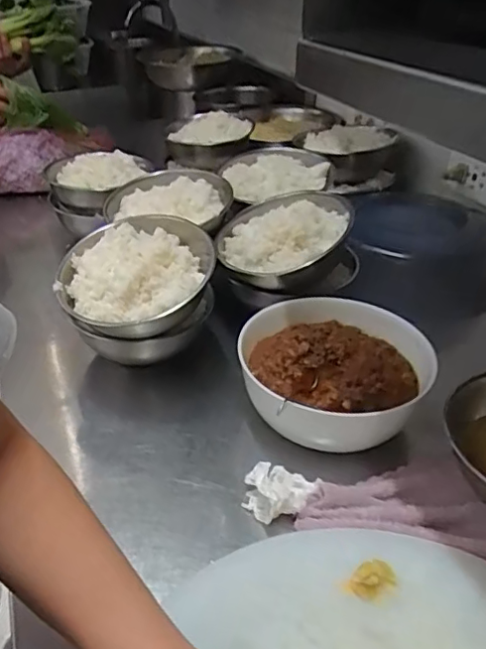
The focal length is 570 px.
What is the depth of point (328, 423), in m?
0.534
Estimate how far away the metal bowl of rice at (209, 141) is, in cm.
106.4
